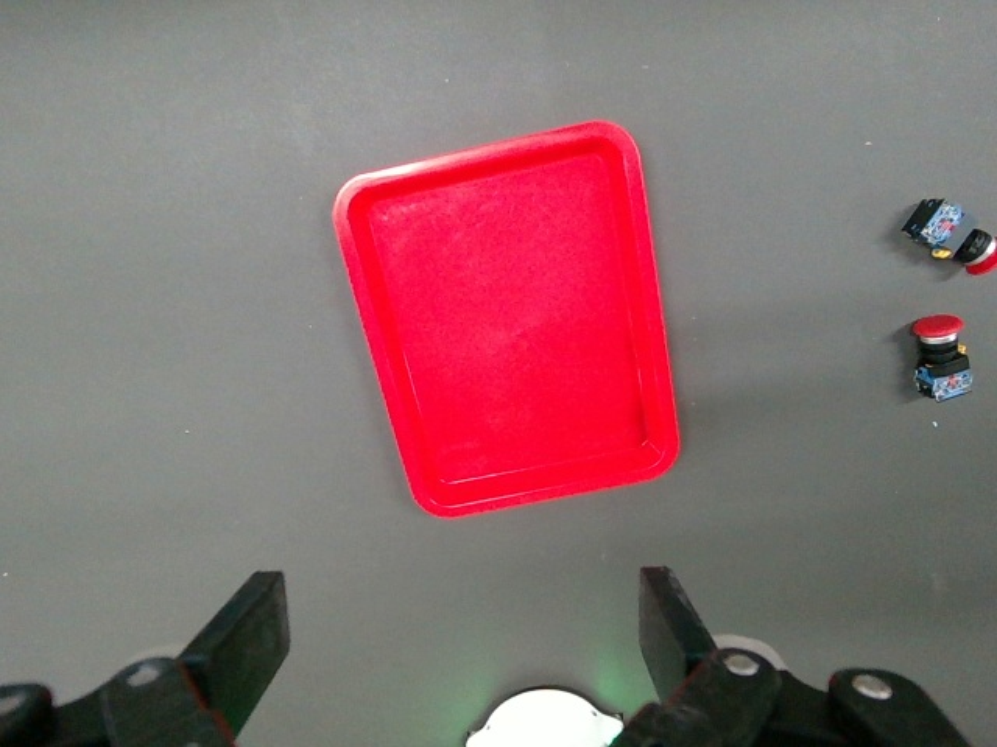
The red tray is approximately 26.4 centimeters in width.
